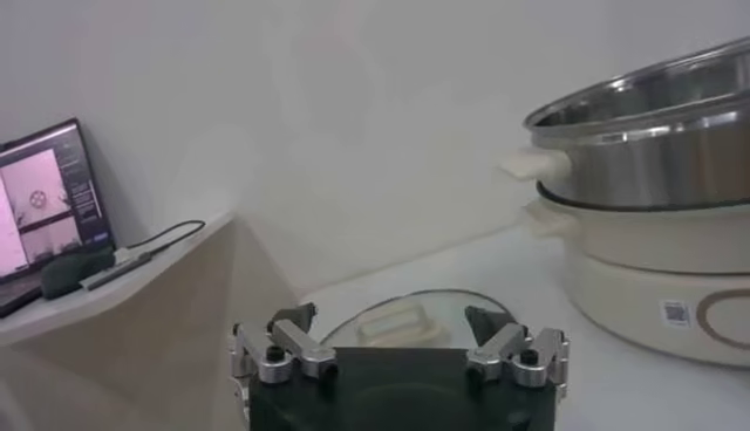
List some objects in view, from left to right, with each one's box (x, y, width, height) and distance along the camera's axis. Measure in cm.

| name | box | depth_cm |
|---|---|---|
| laptop | [0, 118, 115, 201] | 72.7 |
| glass pot lid | [321, 289, 186, 60] | 44.6 |
| cream electric pot | [502, 37, 248, 328] | 28.2 |

